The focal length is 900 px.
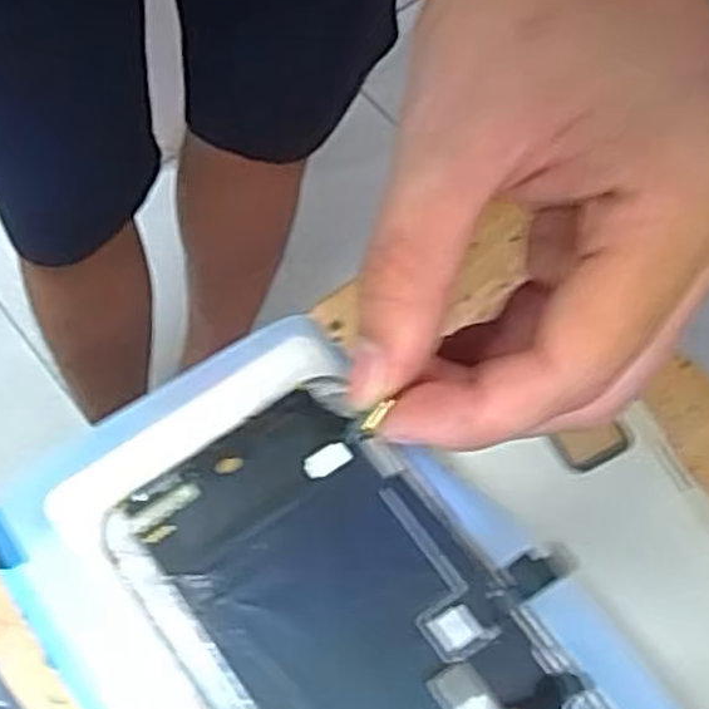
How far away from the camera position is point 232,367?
0.753 feet

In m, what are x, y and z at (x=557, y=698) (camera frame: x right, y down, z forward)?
(0.045, 0.076, 0.193)

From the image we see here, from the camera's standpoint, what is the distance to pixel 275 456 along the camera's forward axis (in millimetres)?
217

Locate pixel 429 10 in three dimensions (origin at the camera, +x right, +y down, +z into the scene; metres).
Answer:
(0.015, -0.073, 0.218)

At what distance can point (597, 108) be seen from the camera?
0.191 m

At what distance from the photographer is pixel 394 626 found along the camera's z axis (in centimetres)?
20.0

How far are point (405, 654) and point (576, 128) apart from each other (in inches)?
4.51

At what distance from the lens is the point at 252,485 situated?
0.213 m

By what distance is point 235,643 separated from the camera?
19.5cm

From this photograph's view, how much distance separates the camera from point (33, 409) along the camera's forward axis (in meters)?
1.134

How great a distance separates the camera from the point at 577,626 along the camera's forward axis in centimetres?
20.1

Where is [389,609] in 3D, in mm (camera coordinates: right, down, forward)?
(8, 59, 202)

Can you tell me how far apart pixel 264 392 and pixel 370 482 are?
0.036 m

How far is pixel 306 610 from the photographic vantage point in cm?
19.9

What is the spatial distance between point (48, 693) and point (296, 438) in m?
0.171
